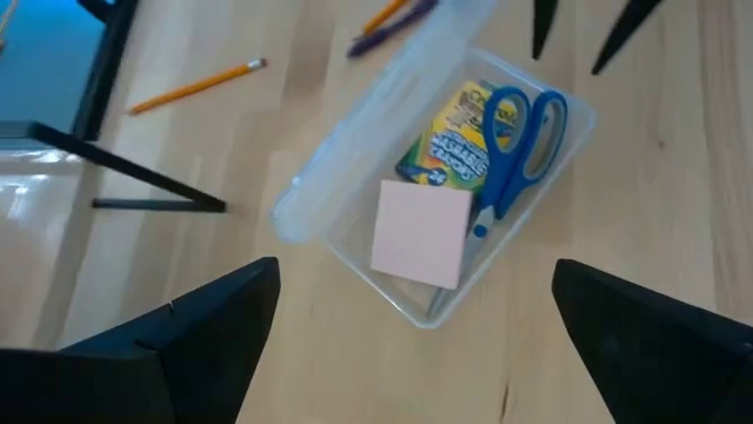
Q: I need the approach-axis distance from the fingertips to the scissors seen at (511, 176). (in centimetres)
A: 19.2 centimetres
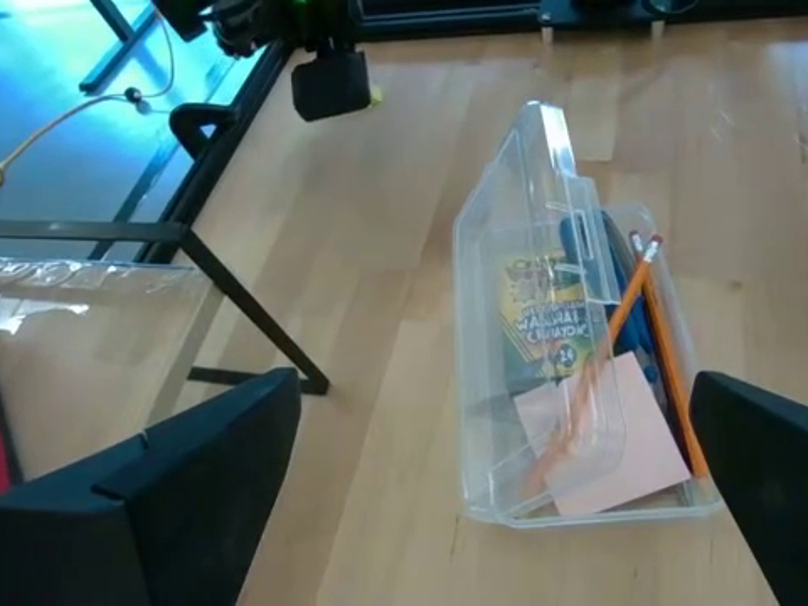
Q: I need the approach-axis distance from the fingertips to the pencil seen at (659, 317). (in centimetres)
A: 24.4 centimetres
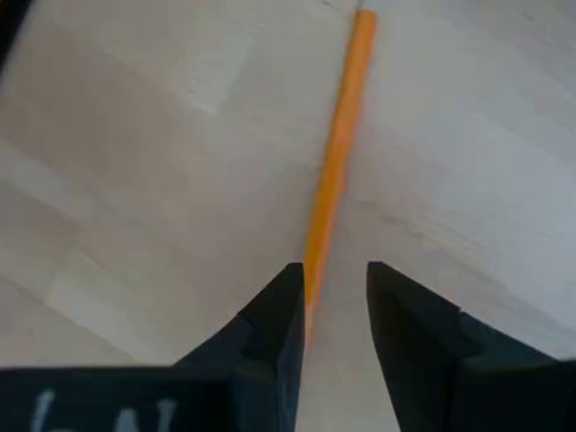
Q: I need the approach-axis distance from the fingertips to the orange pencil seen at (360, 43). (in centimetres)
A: 4.9 centimetres
